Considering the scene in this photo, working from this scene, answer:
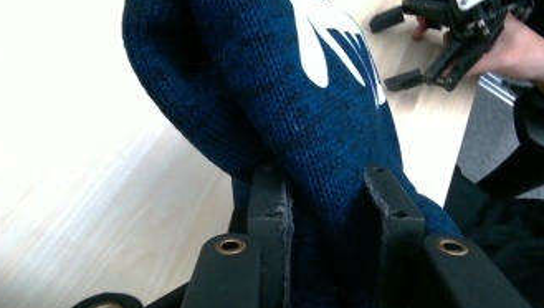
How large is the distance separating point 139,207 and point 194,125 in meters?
0.238

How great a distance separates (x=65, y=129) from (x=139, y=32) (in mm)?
272

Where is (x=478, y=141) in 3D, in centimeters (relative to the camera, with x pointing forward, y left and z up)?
(131.0, -77.7, 4.7)

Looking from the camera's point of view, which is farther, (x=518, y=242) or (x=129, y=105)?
(x=518, y=242)

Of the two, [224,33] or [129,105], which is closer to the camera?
[224,33]

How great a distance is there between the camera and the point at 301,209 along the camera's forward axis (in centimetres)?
9.3

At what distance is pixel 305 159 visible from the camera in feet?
0.285

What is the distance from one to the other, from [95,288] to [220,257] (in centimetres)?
26.2

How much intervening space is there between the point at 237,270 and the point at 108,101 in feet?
1.039

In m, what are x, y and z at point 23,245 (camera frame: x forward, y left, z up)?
(0.279, 0.191, -0.071)

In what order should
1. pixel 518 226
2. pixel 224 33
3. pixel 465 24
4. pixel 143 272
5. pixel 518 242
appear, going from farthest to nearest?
pixel 518 226 > pixel 518 242 > pixel 465 24 > pixel 143 272 > pixel 224 33

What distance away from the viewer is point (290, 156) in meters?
0.088

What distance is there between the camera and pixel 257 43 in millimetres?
85

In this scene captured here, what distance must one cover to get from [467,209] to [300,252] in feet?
1.592

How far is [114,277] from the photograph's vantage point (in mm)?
285

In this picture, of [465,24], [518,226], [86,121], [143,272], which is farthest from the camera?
[518,226]

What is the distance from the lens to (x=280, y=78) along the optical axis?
0.085 meters

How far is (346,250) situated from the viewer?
8.9 centimetres

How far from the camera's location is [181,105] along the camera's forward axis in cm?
9.4

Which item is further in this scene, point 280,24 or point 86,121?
point 86,121

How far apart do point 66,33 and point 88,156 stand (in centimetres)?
12.8

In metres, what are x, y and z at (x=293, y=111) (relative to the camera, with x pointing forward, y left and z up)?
(0.086, -0.005, 0.010)

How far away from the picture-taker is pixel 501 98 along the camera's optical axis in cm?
142.1
